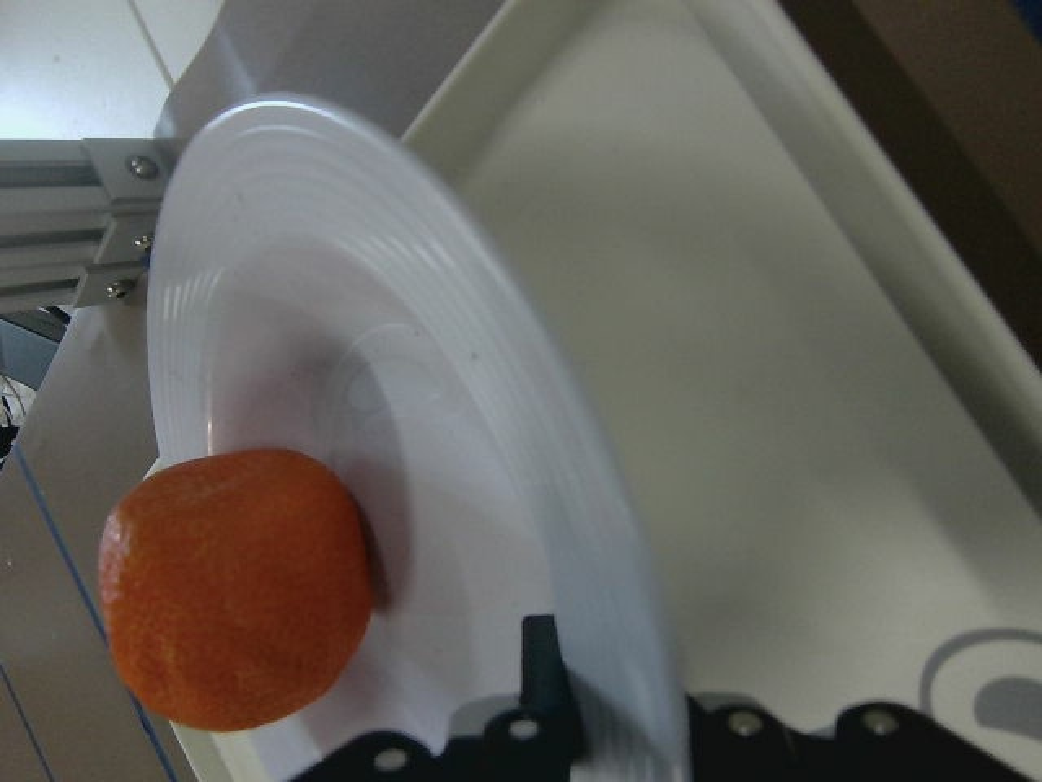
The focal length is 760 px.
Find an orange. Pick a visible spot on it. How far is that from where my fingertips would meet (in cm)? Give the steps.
Where the fingertips would meet: pixel (580, 663), depth ≈ 16.0 cm
Orange: pixel (236, 595), depth ≈ 17.7 cm
Ahead = object depth - fingertip depth = 17.7 - 16.0 = 1.7 cm
Right of the fingertips ≈ -7.9 cm
Down from the fingertips ≈ -1.0 cm
Straight-line distance = √(ahead² + right² + down²) = √(1.7² + (-7.9)² + (-1.0)²) = 8.1 cm
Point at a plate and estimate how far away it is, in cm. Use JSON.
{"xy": [337, 318], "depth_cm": 18.5}
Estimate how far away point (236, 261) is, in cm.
18.3
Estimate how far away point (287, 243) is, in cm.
16.7
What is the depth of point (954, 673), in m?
0.145
